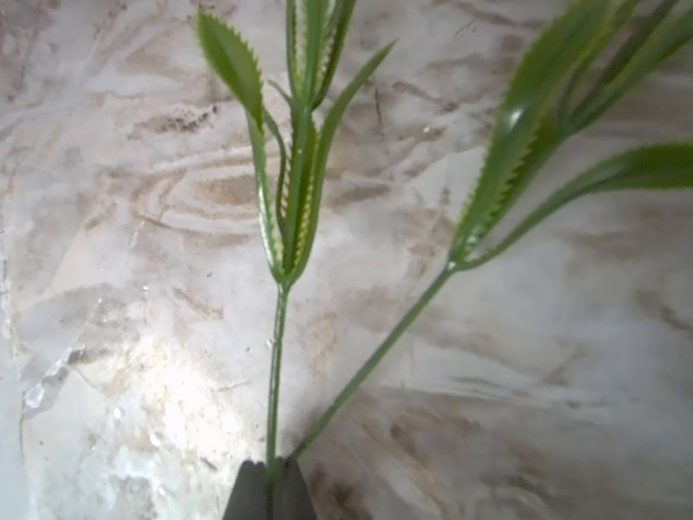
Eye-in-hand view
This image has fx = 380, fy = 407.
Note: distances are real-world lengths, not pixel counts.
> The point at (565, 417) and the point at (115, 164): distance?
15.0 cm.
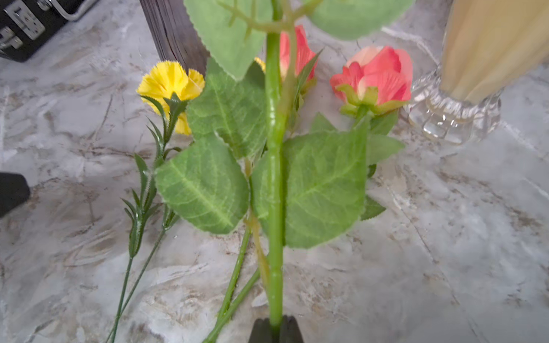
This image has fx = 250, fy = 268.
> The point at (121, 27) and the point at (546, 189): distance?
57.3 cm.
